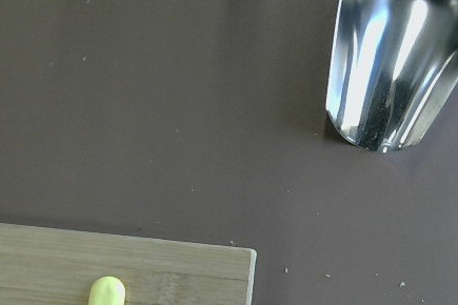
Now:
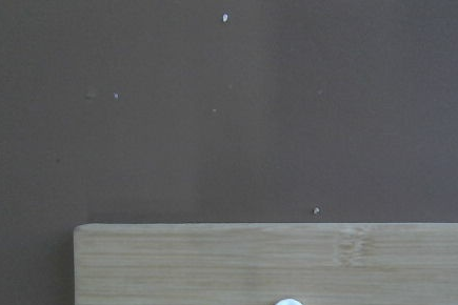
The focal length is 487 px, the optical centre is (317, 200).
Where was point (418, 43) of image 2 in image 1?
[56, 105]
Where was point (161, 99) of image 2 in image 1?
out of view
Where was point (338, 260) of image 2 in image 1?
out of view
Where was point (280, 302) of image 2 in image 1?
out of view
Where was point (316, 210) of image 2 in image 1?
out of view
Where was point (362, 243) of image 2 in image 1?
out of view
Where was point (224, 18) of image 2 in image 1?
out of view
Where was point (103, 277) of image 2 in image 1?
out of view
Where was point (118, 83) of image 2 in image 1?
out of view
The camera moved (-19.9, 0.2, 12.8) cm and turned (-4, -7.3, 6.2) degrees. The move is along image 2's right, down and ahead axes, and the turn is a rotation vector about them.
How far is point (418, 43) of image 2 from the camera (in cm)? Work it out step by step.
Same point in image 1: (56, 105)
Lens distortion: small
With the camera's turn undone = (56, 105) rotated by (4, 7.3, -6.2) degrees = (118, 100)
Shift in x = 118 - 418 = -300 px
Pixels from centre = 118 - 317 = -199 px
Depth = (focal length × move right - pixels from centre × move ahead) / shift = (487 × (-19.9) - (-199) × 12.8) / (-300) = (-9691.3 - (-2547.2)) / (-300) = -7144.1 / (-300) = 23.8 cm
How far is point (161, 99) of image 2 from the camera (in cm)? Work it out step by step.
Same point in image 1: out of view, so can't triangulate
Depth by eye ≈ 25.8 cm
